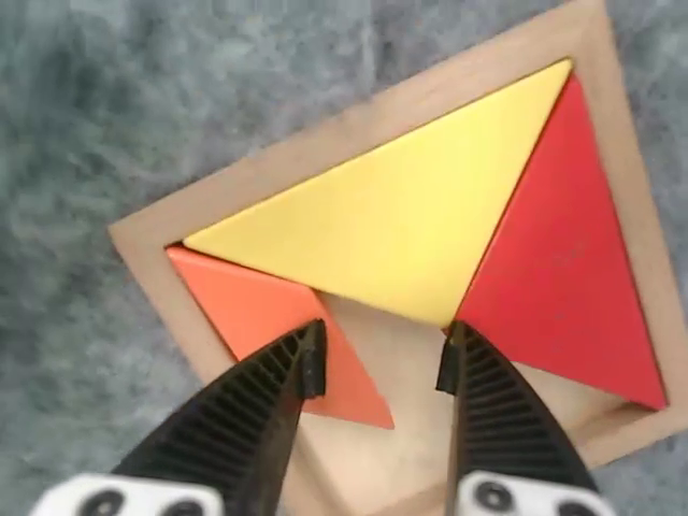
range to the spot at pixel x=631, y=284: 13.0 centimeters
nearer to lens (the spot at pixel x=166, y=407 / the spot at pixel x=510, y=98): the spot at pixel x=510, y=98
the spot at pixel x=552, y=276 depth value: 12.7 centimeters
range the spot at pixel x=166, y=407 to the spot at pixel x=631, y=284: 13.3 centimeters
